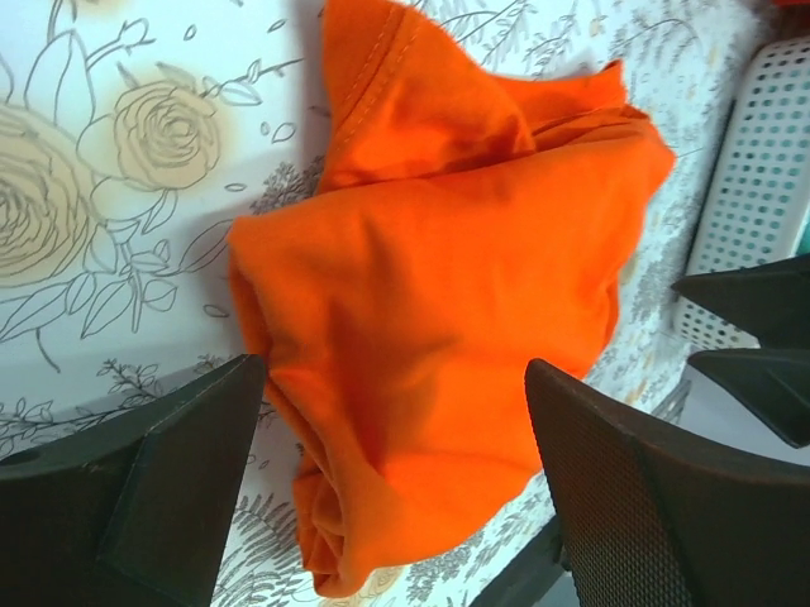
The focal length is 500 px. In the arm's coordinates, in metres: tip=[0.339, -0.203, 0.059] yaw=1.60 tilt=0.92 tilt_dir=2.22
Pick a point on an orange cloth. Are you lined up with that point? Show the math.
Orange cloth: at (460, 247)
Where the gripper would land, going straight down: (369, 357)
Offset right in the image ≈ 0.031 m
Offset up in the image ≈ 0.031 m
Image right, in the arm's axes = (cos(yaw), sin(yaw)) = (cos(1.60), sin(1.60)) = (-0.029, 1.000)
Image up, in the arm's axes = (-sin(yaw), cos(yaw)) = (-1.000, -0.029)
Move = offset right × image right + offset up × image up = 0.031 × (-0.029, 1.000) + 0.031 × (-1.000, -0.029) = (-0.032, 0.030) m
New position = tip + move = (0.339, -0.203) + (-0.032, 0.030) = (0.307, -0.173) m
Distance to move = √((-0.032)² + 0.030²) = 0.044 m
Lined up (within 0.02 m)? 0.044 ≥ 0.02, so no
